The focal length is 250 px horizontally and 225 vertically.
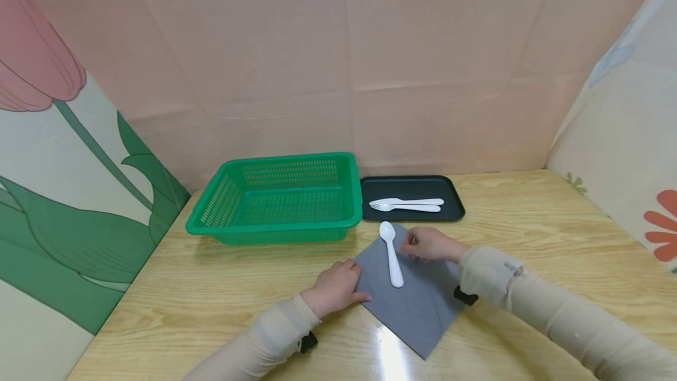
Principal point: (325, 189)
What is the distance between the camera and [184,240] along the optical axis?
0.601 meters

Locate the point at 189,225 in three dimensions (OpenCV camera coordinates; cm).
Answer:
(-26.3, 7.8, 48.7)

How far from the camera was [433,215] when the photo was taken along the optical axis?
1.894ft

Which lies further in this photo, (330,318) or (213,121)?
(213,121)

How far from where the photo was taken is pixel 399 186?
0.656m

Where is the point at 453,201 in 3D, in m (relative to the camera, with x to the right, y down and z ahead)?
(0.305, 0.030, 0.595)

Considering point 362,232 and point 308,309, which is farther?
point 362,232

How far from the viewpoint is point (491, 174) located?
2.230 ft

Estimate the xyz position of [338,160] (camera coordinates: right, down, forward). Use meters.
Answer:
(0.034, -0.083, 0.641)

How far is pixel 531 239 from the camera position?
0.506 metres

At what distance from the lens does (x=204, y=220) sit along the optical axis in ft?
1.737

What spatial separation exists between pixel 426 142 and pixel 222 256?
0.558 m

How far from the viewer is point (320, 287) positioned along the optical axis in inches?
14.83

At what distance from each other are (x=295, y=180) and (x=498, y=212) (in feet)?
1.632

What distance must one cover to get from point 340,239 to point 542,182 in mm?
546

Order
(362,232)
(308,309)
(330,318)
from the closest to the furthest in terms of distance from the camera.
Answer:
1. (308,309)
2. (330,318)
3. (362,232)

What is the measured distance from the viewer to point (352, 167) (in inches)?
22.61

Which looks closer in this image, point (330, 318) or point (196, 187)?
point (330, 318)

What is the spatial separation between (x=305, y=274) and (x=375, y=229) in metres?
0.188

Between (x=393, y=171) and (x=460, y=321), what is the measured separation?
40.2cm

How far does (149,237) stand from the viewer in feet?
1.890

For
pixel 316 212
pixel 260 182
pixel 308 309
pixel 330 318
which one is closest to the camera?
pixel 308 309

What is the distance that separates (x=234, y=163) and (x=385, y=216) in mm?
409
